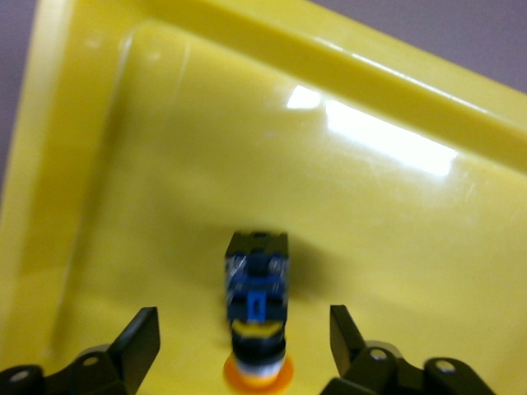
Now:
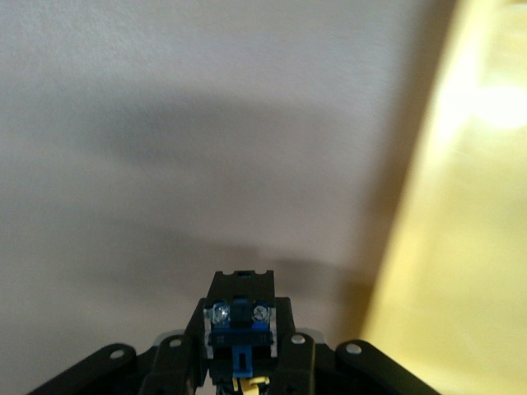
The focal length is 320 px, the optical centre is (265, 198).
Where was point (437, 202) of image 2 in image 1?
[88, 192]
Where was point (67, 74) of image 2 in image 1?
out of view
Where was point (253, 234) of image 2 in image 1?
out of view
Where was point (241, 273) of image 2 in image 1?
on the gripper
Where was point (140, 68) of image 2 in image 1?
out of view
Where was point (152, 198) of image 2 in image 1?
out of view
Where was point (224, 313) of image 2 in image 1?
moved
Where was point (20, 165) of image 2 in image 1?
out of view
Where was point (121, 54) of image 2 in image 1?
out of view
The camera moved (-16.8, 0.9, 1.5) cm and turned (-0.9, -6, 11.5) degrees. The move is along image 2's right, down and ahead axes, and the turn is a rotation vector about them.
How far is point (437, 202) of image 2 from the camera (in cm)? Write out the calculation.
Match in image 1: (88, 192)
Lens distortion: small
With the camera's turn undone = (88, 192) rotated by (0.9, 6, -11.5) degrees = (131, 218)
Disparity in x = 131 - 437 = -306 px
Pixels from centre = 131 - 265 = -134 px
Depth = (focal length * move right - pixels from centre * move ahead) / disparity = (320 * (-16.8) - (-134) * 1.5) / (-306) = (-5376 - (-201)) / (-306) = -5175 / (-306) = 16.9 cm
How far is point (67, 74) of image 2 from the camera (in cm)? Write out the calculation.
Match in image 1: out of view, so can't triangulate
Depth: about 17.3 cm
